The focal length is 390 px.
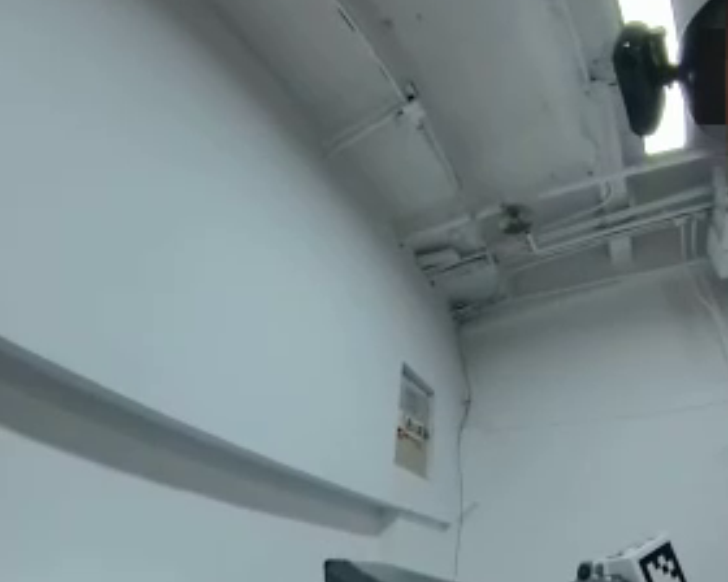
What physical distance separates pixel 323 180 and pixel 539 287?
184.9cm

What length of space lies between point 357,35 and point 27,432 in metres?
1.750

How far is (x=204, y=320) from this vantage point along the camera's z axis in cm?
104.5

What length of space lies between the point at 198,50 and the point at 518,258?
7.118ft

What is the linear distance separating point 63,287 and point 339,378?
1041mm

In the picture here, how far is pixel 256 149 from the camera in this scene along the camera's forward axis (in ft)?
4.866

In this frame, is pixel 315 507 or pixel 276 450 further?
pixel 315 507

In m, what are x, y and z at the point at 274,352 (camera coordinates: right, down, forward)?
(-0.292, 0.196, 1.249)

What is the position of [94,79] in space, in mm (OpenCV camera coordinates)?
(-730, -636, 933)

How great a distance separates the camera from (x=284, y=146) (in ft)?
5.452

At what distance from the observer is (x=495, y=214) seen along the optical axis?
2.282 metres

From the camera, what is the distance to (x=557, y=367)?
8.200ft

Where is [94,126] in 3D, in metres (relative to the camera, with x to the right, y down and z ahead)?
(-0.697, -0.473, 0.904)

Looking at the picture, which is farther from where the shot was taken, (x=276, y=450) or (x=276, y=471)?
(x=276, y=471)

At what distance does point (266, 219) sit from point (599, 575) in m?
1.370

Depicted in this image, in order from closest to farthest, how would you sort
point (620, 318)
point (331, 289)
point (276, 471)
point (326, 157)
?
point (276, 471) → point (331, 289) → point (326, 157) → point (620, 318)

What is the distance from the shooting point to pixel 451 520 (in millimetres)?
2112

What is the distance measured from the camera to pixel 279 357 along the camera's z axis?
1262 mm

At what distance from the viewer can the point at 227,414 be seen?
1005 millimetres

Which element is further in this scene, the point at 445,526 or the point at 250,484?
the point at 445,526

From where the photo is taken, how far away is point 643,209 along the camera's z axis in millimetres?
2178

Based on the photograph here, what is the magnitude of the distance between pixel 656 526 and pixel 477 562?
103.0 centimetres

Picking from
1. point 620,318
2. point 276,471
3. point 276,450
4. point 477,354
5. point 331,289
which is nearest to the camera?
point 276,450
